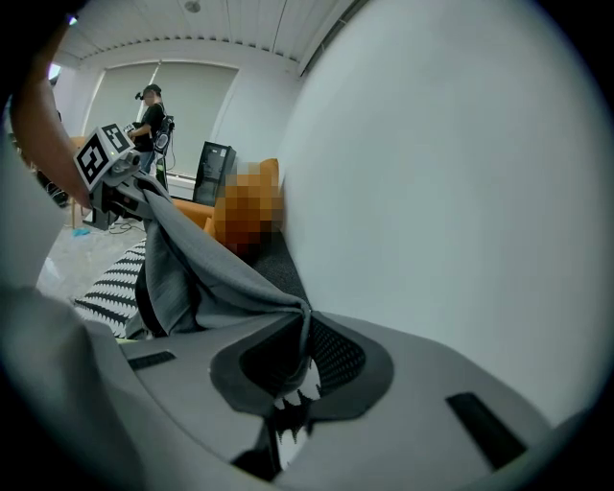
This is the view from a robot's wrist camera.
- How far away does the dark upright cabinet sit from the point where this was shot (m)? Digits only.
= 1.52
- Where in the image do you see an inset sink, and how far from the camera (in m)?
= can't see any inset sink
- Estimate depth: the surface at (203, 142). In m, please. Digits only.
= 1.69
